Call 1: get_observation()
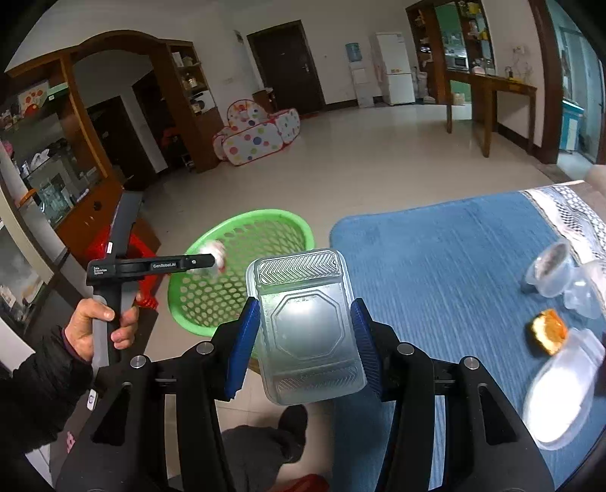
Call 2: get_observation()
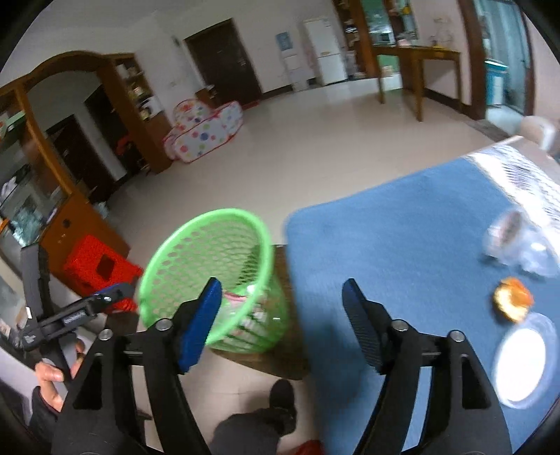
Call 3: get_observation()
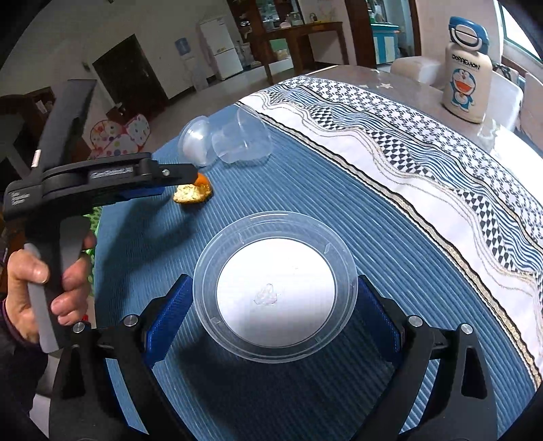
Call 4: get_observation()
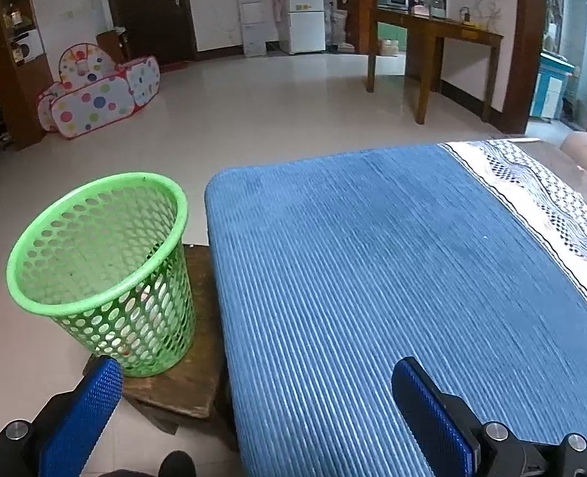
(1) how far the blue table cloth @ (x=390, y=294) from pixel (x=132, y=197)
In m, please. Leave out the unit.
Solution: 0.42
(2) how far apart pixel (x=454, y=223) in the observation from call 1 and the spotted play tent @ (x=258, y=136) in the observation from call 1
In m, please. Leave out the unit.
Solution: 2.74
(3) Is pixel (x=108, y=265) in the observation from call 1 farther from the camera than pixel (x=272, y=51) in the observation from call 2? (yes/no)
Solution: No.
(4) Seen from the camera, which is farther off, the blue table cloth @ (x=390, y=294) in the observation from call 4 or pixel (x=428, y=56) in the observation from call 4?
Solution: pixel (x=428, y=56) in the observation from call 4
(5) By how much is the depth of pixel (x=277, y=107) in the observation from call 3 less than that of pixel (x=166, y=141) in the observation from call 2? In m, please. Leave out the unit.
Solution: 2.45
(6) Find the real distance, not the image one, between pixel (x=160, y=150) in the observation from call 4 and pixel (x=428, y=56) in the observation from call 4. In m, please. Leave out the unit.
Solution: 1.87
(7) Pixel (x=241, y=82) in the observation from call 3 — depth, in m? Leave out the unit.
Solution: 2.95
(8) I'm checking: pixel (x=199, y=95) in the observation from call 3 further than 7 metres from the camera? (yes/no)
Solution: No.
